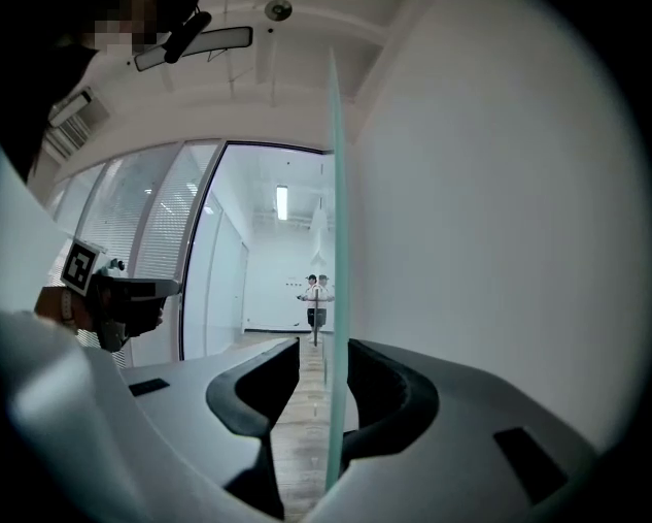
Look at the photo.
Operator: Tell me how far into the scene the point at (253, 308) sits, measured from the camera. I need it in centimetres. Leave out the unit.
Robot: 395.5
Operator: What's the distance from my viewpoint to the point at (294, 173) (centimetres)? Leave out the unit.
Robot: 307.8
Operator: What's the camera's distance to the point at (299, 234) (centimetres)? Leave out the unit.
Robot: 473.4
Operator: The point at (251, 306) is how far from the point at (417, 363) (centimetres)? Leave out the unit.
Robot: 457.3
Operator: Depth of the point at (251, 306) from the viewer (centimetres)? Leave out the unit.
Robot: 395.1
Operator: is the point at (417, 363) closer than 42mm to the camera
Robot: no
